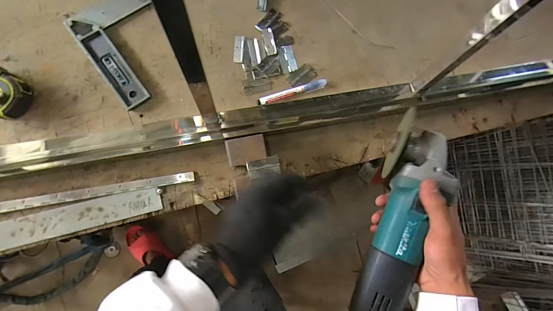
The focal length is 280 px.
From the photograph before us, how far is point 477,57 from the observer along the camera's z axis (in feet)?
1.970

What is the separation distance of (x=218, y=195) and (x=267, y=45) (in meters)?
0.296

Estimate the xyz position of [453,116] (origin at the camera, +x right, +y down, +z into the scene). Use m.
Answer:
(0.366, -0.080, 0.581)

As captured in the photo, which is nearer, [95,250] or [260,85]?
[260,85]

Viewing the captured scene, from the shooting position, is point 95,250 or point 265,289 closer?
point 265,289

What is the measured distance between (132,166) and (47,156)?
5.46 inches

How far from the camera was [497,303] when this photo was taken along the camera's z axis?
1.420 m

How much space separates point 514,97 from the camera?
0.591 metres

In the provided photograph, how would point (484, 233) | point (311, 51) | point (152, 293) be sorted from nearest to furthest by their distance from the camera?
point (152, 293), point (311, 51), point (484, 233)

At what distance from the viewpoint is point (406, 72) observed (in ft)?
1.880

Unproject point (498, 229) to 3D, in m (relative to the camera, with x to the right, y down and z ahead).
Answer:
(0.867, 0.290, 1.099)

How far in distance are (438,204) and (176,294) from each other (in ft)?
0.962

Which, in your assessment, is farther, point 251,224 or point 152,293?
point 251,224

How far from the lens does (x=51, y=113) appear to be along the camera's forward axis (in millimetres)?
486

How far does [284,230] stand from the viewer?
0.341 m

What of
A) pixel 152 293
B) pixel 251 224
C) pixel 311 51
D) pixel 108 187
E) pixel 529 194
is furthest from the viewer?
pixel 529 194

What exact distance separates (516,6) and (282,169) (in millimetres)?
391

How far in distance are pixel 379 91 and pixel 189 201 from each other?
1.336 ft

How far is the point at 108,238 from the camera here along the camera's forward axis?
115.4 centimetres

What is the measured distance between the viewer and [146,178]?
0.496m

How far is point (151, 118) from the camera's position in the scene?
50.7cm

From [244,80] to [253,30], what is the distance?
0.326 feet

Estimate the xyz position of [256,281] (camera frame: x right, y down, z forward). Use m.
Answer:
(-0.040, 0.255, 0.572)
